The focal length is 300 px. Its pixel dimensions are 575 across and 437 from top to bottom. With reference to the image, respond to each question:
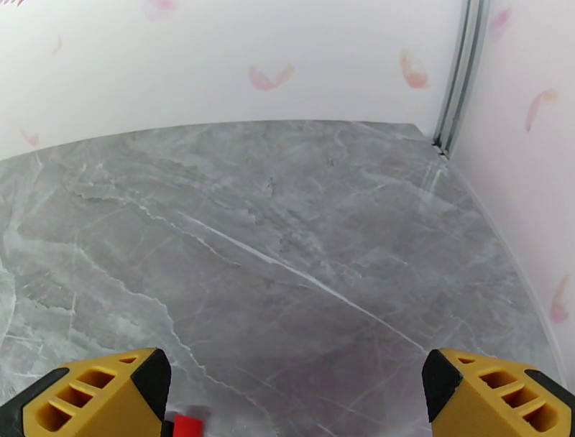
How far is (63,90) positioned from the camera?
13.84 inches

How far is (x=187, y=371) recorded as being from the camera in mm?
184

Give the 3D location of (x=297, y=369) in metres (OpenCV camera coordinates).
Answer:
(0.001, 0.103, 0.192)

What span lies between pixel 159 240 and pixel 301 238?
13.7 centimetres

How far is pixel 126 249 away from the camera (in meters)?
0.260

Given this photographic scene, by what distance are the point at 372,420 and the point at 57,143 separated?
0.622m

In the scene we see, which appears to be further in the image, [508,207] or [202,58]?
[202,58]

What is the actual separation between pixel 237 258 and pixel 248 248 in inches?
0.58

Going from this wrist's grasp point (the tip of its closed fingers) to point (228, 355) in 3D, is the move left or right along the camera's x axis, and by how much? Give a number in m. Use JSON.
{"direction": "left", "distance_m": 0.050}

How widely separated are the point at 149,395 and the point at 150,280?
7.14 inches

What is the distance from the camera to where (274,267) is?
0.257 metres

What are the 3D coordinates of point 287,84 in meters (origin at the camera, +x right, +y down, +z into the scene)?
(-0.012, -0.200, 0.418)

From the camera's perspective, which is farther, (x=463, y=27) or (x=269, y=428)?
(x=463, y=27)

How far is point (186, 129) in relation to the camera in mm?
433

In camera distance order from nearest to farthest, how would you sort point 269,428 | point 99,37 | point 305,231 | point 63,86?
point 269,428 < point 305,231 < point 99,37 < point 63,86

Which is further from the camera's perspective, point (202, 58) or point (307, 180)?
point (202, 58)

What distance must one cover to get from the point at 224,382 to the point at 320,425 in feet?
0.233

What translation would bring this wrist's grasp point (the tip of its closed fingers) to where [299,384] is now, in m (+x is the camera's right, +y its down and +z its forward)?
(0.000, 0.062, 0.095)

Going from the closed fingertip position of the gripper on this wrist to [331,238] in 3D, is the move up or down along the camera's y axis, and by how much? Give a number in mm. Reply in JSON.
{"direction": "up", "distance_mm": 32}

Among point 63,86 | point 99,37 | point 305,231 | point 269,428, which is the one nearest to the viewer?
point 269,428

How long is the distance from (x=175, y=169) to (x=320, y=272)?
22.3cm

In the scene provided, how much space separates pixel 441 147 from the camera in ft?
1.577

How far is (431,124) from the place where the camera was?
479mm

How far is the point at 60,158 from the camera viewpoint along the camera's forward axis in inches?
14.96

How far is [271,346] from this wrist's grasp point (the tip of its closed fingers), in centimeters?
12.4

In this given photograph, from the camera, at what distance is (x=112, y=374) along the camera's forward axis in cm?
6.6

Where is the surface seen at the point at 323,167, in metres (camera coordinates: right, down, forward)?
(0.034, -0.065, 0.369)
